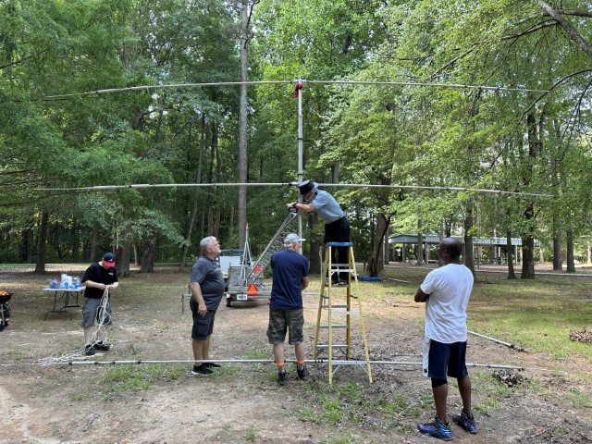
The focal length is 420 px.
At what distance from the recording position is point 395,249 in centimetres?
5759

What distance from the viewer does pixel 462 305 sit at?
12.9ft

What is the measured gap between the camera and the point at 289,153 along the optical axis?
2595 cm

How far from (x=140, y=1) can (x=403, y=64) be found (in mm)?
16656

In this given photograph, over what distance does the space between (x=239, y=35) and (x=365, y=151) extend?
1239cm

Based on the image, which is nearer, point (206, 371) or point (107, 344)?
point (206, 371)

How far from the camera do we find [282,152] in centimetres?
2617

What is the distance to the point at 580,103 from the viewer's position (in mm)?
9609

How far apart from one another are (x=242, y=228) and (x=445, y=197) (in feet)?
30.4

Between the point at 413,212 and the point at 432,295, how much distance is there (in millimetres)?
10749

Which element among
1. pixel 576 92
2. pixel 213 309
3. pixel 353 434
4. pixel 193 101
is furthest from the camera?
pixel 193 101

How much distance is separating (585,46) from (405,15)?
22.7 ft

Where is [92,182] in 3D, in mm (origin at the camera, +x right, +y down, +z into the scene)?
(-5048, -973, 10375)

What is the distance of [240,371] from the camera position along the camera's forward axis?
5758 mm

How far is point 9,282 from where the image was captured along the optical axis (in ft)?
59.6

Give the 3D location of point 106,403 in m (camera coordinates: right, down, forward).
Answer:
(-2.06, 1.98, 4.56)

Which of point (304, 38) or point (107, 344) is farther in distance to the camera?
point (304, 38)

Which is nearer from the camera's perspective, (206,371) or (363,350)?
(206,371)

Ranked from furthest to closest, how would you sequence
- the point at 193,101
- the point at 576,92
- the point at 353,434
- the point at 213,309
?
the point at 193,101 > the point at 576,92 > the point at 213,309 > the point at 353,434

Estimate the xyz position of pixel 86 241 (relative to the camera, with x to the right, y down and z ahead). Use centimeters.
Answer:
(-2141, 203, 4284)

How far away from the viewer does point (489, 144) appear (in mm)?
10789

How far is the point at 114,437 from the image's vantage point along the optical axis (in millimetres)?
3742

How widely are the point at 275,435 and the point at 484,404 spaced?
245 cm
